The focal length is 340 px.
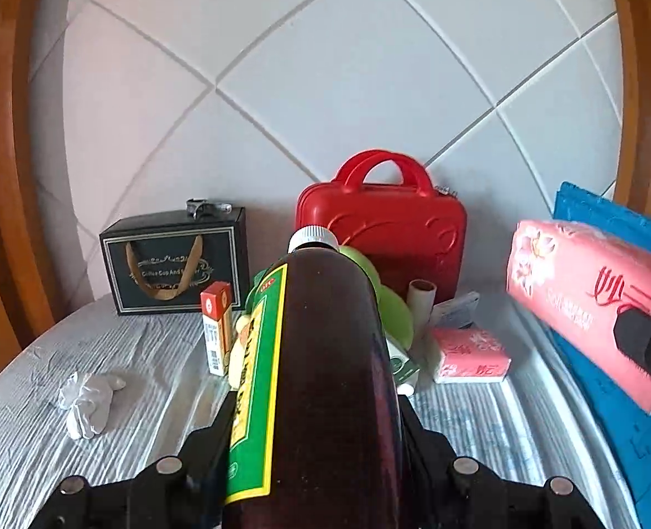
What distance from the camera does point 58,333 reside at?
524mm

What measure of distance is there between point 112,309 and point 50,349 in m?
0.169

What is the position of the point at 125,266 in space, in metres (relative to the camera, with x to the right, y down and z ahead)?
(-0.372, -0.007, 0.555)

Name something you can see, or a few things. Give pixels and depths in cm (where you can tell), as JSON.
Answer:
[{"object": "desk", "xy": [39, 465]}, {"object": "brown bottle", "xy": [321, 382], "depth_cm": 8.5}]

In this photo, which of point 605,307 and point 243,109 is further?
point 243,109

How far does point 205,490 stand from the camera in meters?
0.063

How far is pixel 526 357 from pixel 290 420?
0.574 meters

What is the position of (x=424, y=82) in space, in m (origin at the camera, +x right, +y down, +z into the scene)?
(0.201, -0.380, 0.605)

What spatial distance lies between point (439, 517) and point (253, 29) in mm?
716

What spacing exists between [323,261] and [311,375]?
0.169ft

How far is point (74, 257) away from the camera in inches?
25.28

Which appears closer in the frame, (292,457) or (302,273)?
(292,457)

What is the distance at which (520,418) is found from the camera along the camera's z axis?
378 mm

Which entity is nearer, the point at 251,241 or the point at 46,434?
the point at 46,434

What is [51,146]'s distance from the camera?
538 millimetres

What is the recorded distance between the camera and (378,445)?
74mm

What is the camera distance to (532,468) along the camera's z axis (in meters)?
0.300

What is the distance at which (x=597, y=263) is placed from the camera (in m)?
0.116
